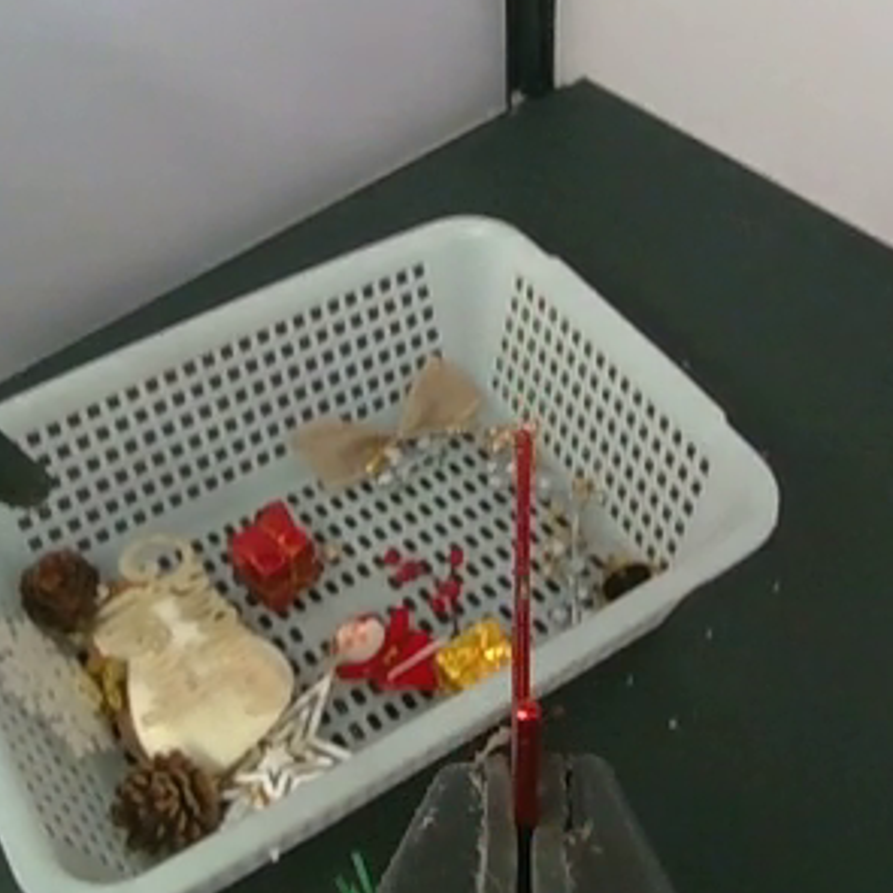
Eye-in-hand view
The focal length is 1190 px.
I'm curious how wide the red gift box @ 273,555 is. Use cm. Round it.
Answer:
About 4 centimeters across.
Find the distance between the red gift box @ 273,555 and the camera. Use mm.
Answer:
Close to 585 millimeters.
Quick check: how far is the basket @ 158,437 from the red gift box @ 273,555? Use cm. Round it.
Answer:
I get 9 centimeters.
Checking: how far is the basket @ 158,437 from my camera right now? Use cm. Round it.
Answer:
Approximately 61 centimeters.
